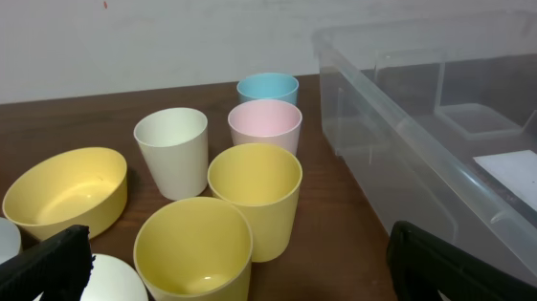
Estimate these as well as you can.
Left of the end effector or right of it, where's the yellow cup seen at [255, 173]? Tell me briefly. Right!
How far is the pink cup seen at [265, 119] from my fingertips (centimetres)? Tell me briefly. About 26.7 cm.
What's the distance between the gripper's fingertips and the bowl seen at [68, 192] (centimetres)? Tell me briefly. It's 33.8 cm.
Would the yellow cup seen at [255, 173] remain out ahead of the end effector after it moves 8 cm forward? (yes/no) Yes.
